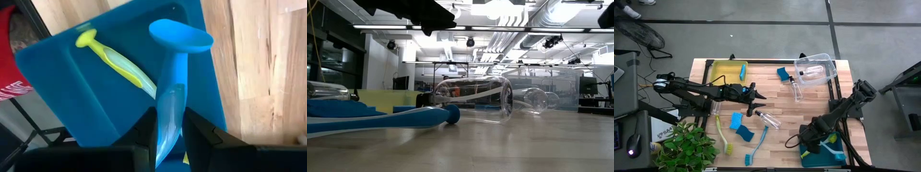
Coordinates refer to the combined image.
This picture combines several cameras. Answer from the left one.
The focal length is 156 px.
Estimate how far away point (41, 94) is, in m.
0.17
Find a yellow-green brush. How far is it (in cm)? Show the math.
Position in the image: (117, 60)
Opposite edges: (80, 34), (154, 84)
Span in pixels = √((154 − 80)² + (84 − 34)²) = 89 px
Real span ≈ 10.5 cm
Distance = focal length × real span ÷ span in pixels = 156 × 10.5 ÷ 89 = 18.4 cm
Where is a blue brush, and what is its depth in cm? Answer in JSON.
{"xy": [175, 76], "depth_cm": 8.8}
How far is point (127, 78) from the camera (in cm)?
20.1
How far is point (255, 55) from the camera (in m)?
0.19
